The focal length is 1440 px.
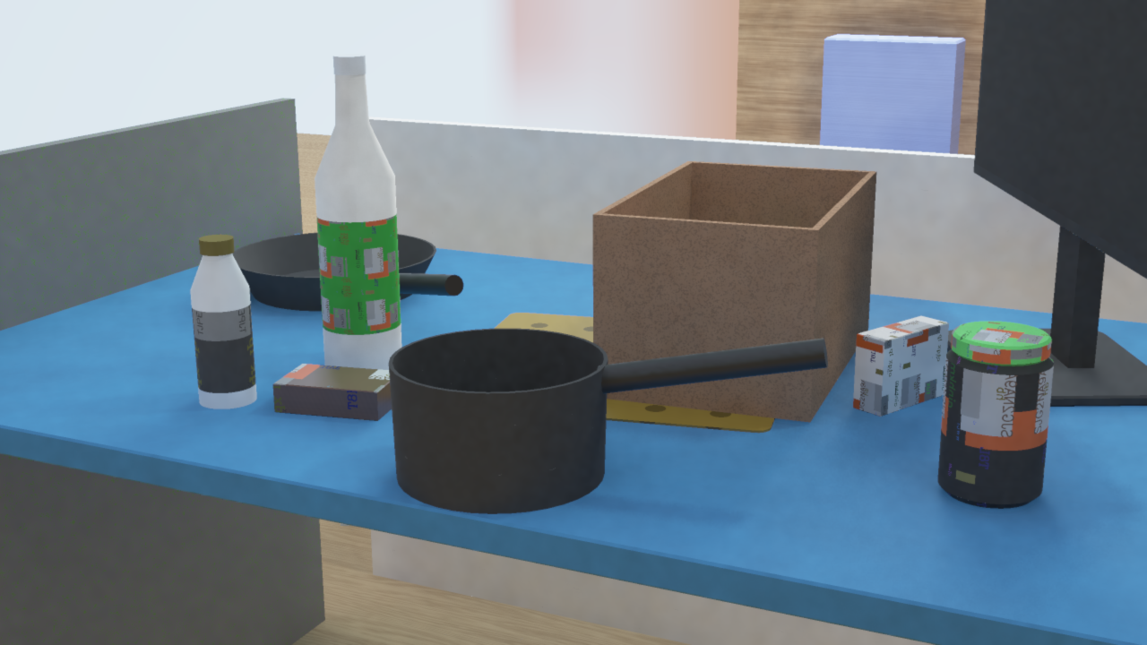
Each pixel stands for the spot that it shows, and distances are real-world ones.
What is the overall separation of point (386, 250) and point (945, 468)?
57.0cm

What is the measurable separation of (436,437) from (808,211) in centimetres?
59.4

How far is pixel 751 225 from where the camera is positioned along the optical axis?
48.14 inches

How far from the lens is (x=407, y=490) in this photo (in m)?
1.10

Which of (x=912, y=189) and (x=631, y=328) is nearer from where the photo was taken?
(x=631, y=328)

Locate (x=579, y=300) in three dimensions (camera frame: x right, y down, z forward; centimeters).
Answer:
(0.7, -2.5, 165.3)

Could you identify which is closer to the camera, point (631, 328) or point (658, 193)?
point (631, 328)

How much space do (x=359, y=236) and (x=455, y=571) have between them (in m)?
1.02

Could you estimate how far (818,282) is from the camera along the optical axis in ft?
4.02

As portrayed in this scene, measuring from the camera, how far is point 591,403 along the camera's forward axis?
108.4 cm

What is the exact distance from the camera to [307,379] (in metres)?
1.29

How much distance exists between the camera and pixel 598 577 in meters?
2.15

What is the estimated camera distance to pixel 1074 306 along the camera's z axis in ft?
4.43

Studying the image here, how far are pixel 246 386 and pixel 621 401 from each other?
0.34 metres

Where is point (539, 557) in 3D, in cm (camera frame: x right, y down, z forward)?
(-2.5, 17.1, 104.6)

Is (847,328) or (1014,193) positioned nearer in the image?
(847,328)

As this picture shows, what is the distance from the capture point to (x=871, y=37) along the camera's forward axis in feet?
9.25
